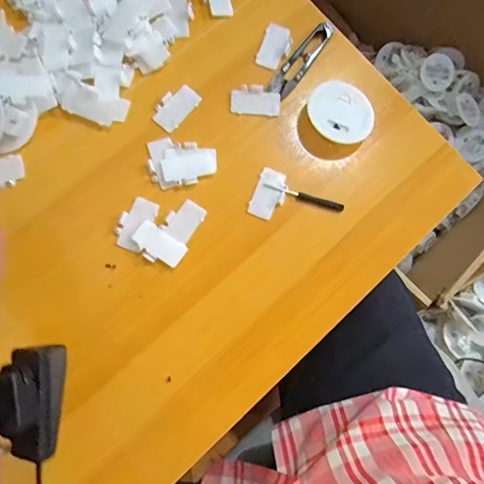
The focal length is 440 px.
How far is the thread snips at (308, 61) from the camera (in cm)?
44.0
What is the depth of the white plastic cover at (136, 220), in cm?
39.9
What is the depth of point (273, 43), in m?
0.439
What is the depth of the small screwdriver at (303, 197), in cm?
42.1
